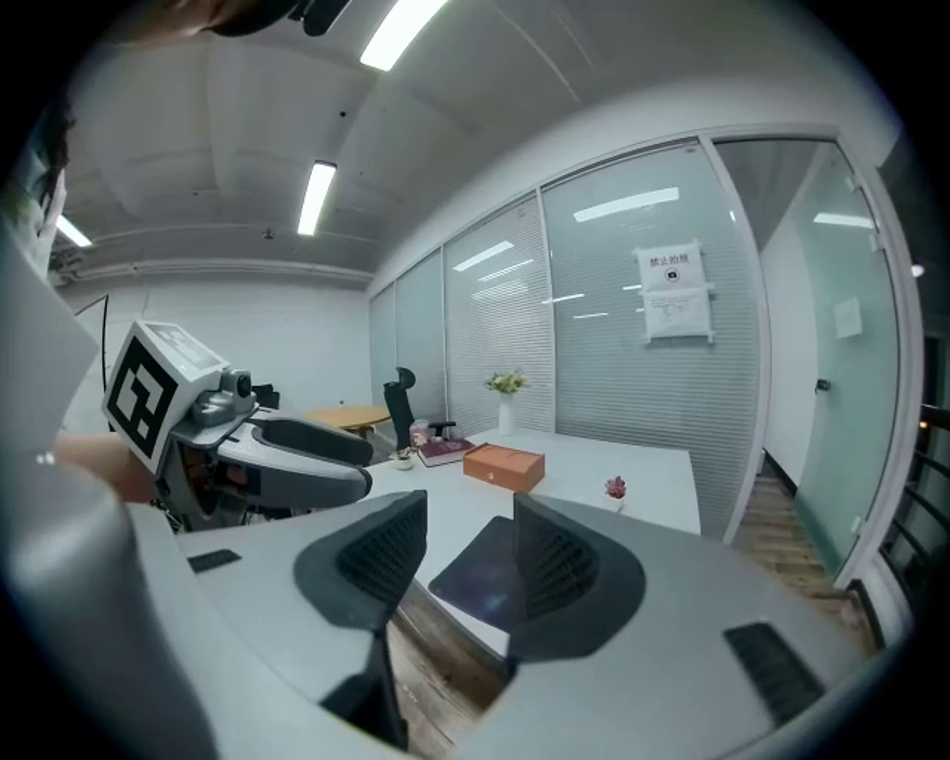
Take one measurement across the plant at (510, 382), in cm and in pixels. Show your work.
Actual span ≈ 21.4 cm
Edges: (486, 386), (525, 381)
Apparent span = √((525 - 486)² + (386 - 381)²) = 39 px
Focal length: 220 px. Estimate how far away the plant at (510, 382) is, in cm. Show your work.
Distance from the camera = focal length · actual span / apparent span = 220 · 21.4 / 39 = 120.7 cm
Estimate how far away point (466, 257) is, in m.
1.793
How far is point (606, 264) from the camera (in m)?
1.042
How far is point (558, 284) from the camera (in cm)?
125.9
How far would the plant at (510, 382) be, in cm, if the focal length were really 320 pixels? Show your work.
Distance from the camera = focal length · actual span / apparent span = 320 · 21.4 / 39 = 175.6 cm
